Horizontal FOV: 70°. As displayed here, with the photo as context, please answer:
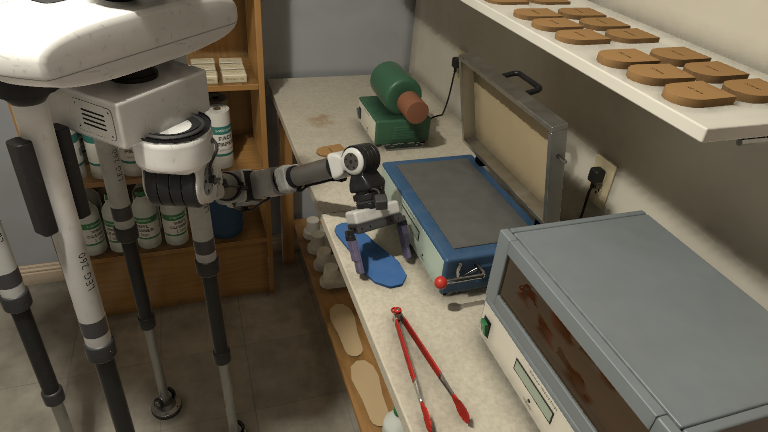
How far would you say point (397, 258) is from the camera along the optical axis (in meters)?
1.258

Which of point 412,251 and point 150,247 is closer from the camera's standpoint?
point 412,251

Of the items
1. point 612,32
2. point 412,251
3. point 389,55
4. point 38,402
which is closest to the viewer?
point 612,32

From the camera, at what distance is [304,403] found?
193.2 cm

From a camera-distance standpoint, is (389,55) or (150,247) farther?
(389,55)

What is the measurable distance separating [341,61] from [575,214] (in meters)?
1.225

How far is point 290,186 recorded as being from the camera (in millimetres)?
1292

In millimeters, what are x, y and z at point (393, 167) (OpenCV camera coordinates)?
(24, -123, 1405)

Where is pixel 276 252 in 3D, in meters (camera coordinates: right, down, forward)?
(-0.509, 0.173, 2.620)

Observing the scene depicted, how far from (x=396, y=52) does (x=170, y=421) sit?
161.2 cm

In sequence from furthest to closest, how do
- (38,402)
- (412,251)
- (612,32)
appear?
1. (38,402)
2. (412,251)
3. (612,32)

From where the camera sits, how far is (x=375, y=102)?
69.91 inches

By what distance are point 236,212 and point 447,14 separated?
1.074 meters

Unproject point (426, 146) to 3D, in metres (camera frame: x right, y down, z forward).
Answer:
(0.134, -0.219, 1.742)

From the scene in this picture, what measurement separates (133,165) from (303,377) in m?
0.959

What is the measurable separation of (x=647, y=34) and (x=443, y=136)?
2.841 feet

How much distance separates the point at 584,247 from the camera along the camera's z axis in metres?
0.914

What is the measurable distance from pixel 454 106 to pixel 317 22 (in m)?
0.628

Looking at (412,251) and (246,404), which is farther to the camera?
(246,404)

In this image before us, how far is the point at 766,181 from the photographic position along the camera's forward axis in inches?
35.46

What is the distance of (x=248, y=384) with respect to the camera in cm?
198.2

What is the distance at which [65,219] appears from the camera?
0.943 meters

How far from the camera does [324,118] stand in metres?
1.861
